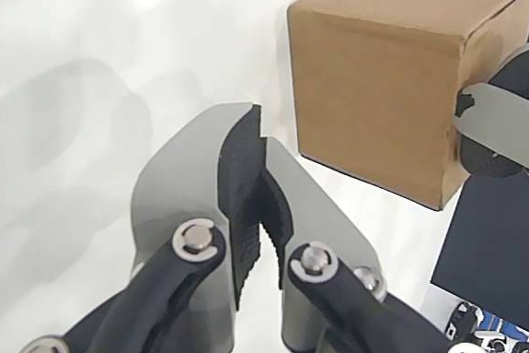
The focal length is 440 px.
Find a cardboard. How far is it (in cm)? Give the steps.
Location: (386, 47)
Edges: (287, 15), (461, 86)
Apparent size = √((461 − 287)² + (86 − 15)²) = 188 px
Actual size ≈ 7.9 cm
Distance from the camera = focal length × actual size / apparent size = 440 × 7.9 / 188 = 18.5 cm
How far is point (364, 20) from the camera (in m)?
0.17
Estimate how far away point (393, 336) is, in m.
0.07
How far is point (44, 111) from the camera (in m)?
0.13
